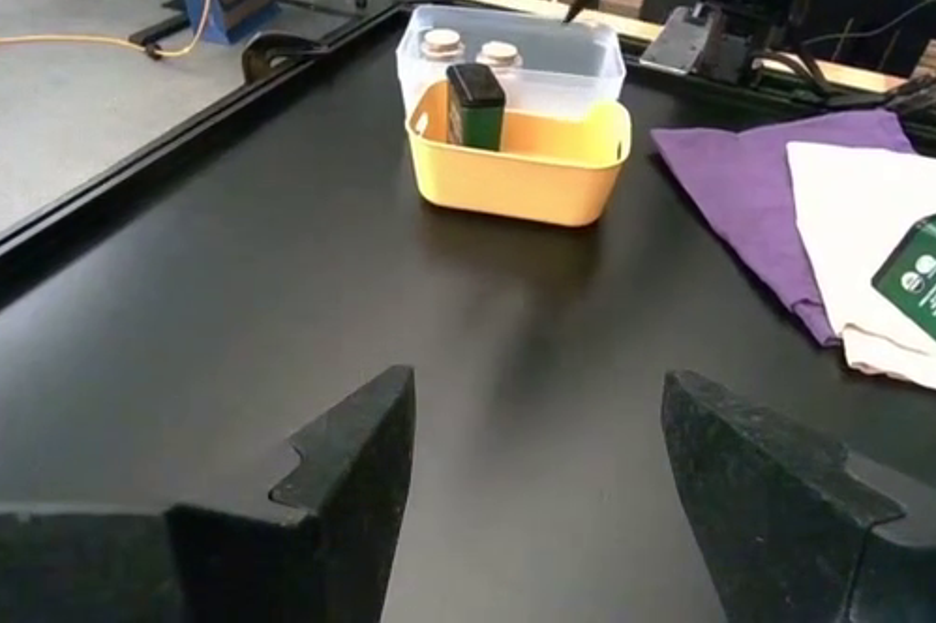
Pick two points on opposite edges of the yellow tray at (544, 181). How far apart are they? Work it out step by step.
Real span ≈ 13.9 cm
Edge pixels: (409, 142), (620, 167)
Span in the image = √((620 - 409)² + (167 - 142)²) = 212 px
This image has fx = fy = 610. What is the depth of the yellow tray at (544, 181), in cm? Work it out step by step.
Distance = focal length · real span / span in the image = 610 · 13.9 / 212 = 40.0 cm
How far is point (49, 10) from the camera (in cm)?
289.8
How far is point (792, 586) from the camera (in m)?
0.068
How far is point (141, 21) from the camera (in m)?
2.862
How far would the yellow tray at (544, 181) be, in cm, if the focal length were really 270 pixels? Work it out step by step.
Distance = focal length · real span / span in the image = 270 · 13.9 / 212 = 17.7 cm
